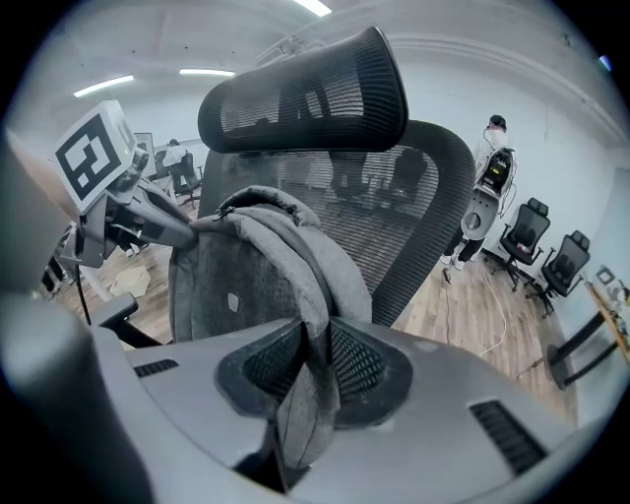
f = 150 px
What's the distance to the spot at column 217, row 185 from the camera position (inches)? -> 11.5 in
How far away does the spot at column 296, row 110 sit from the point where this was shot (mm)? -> 150 mm
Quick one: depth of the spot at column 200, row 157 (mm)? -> 3350 mm
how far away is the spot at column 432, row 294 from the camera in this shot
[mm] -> 1045 mm
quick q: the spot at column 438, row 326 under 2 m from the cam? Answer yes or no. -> Yes
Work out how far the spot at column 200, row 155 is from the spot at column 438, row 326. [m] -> 6.012 m
